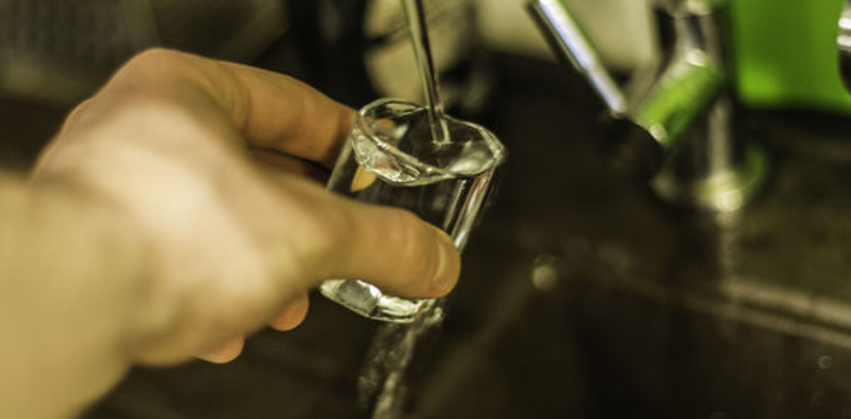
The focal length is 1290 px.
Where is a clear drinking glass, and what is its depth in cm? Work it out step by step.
Pixel: (410, 185)
Edges: (365, 313), (447, 117)
Span in the image = sqrt((447 - 365)^2 + (313 - 117)^2) = 212 px
Physical span: about 6.5 cm
Distance = focal length * physical span / span in the image = 1290 * 6.5 / 212 = 39.6 cm
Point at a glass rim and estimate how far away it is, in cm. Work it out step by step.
Pixel: (413, 159)
Edges: (355, 121), (504, 158)
Span in the image = sqrt((504 - 355)^2 + (158 - 121)^2) = 154 px
Physical span: about 4.7 cm
Distance = focal length * physical span / span in the image = 1290 * 4.7 / 154 = 39.4 cm
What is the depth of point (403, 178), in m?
0.39
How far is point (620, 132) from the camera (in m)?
0.50
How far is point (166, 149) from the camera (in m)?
0.30
